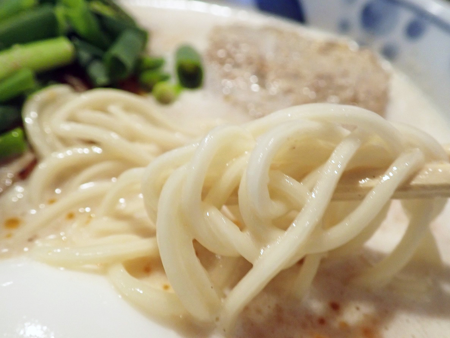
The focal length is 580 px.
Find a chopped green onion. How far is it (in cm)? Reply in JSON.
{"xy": [124, 54], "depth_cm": 17.6}
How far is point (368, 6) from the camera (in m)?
0.199
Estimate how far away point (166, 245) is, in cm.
12.2
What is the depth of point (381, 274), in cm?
13.5
